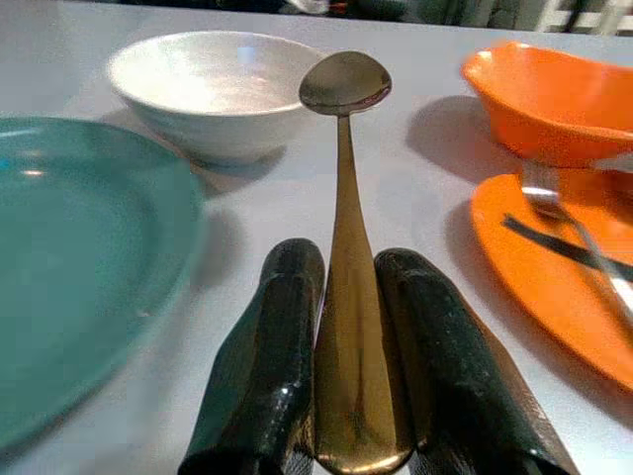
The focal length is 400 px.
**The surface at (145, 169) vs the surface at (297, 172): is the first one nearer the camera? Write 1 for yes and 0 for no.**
1

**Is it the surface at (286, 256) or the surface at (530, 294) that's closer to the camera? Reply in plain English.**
The surface at (286, 256) is the nearer one.

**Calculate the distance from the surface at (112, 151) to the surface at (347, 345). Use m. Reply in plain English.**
About 0.227 meters.

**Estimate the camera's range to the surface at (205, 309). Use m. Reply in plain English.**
That's 0.194 meters.

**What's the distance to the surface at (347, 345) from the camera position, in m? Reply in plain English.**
About 0.076 meters.

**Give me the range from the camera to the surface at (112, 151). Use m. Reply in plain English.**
Its depth is about 0.246 meters.

